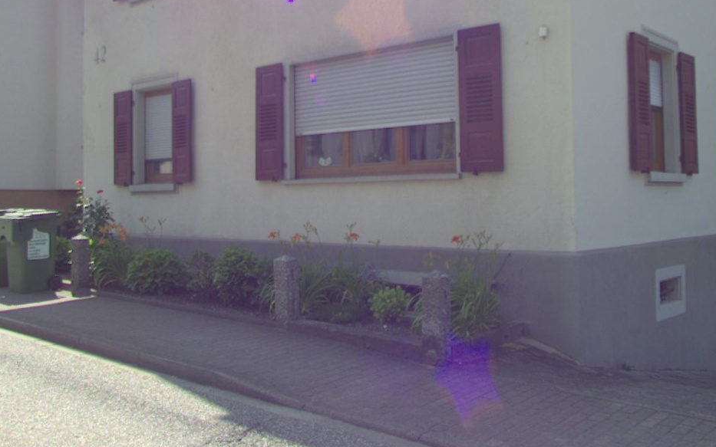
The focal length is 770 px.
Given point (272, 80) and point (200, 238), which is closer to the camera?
point (272, 80)

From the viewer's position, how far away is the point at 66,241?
11.6 meters

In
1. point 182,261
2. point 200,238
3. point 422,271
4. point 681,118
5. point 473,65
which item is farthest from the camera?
point 200,238

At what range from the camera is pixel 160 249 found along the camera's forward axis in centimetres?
1154

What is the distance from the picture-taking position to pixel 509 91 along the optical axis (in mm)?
7735

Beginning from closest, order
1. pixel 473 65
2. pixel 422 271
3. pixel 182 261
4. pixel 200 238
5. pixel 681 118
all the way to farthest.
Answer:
pixel 473 65 < pixel 422 271 < pixel 681 118 < pixel 182 261 < pixel 200 238

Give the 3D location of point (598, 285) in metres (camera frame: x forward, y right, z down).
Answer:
(7.54, 2.32, 0.57)

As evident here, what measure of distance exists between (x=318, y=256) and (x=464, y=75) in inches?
113

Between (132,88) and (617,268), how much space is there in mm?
7941

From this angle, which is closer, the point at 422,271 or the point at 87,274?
the point at 422,271

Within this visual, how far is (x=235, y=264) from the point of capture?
8.68m

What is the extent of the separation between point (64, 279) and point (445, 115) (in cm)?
592

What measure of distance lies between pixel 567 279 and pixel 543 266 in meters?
0.26

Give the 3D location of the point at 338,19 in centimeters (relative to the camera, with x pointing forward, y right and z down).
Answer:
(915, -23, -241)

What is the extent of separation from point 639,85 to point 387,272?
340 centimetres

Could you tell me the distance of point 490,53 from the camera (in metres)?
7.79

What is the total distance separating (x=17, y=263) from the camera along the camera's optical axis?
9930 millimetres

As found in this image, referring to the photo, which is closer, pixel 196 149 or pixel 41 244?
pixel 41 244

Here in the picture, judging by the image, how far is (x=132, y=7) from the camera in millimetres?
12026

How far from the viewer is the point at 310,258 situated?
9478 mm

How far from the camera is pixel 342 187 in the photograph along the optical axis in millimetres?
9201

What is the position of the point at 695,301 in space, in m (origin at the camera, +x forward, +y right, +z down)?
(9.71, 4.15, 0.92)

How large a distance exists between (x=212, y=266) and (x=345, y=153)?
2568mm
